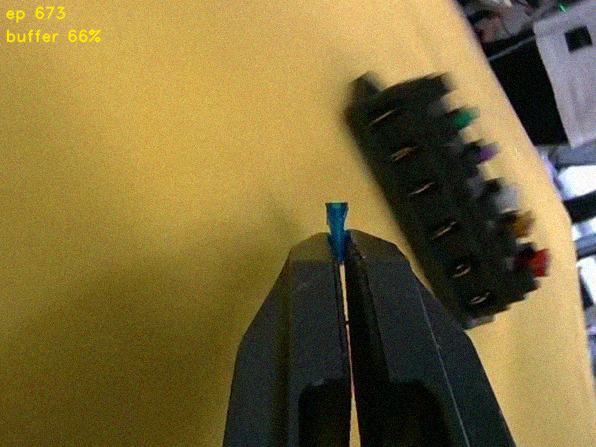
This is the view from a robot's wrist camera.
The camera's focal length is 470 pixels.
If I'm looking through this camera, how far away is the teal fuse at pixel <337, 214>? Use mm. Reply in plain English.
Estimated at 103 mm.
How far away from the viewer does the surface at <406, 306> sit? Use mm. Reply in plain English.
It's roughly 70 mm from the lens.
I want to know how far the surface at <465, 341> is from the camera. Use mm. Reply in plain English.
Estimated at 67 mm.
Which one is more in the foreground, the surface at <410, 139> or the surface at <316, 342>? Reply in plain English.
The surface at <316, 342> is nearer the lens.
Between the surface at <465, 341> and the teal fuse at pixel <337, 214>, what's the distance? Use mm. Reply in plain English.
Straight line: 43 mm.
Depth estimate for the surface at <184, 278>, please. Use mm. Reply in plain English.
It's about 92 mm away.
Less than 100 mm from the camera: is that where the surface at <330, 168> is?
Nope
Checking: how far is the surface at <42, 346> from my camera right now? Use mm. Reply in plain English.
Roughly 70 mm.
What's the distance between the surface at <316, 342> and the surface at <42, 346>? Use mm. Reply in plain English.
They're about 41 mm apart.
